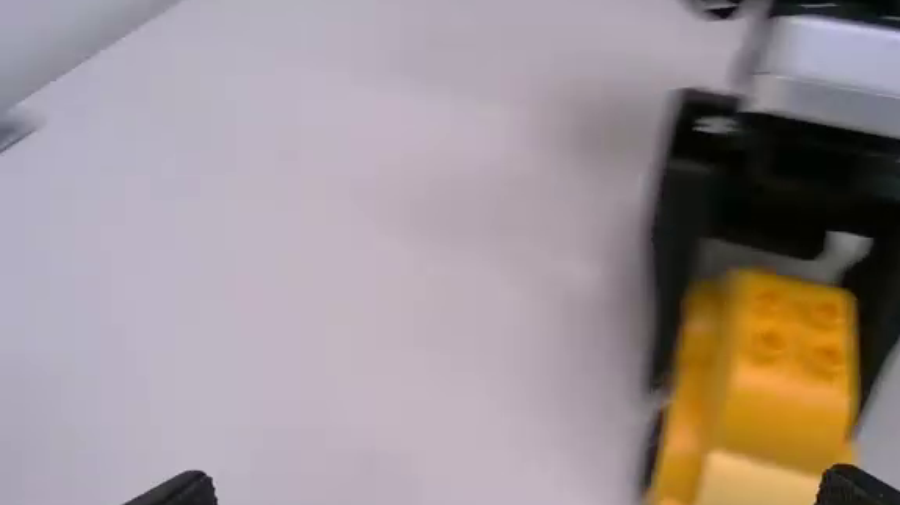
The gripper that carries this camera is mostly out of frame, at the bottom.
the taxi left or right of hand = right
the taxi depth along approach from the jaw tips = 0.070 meters
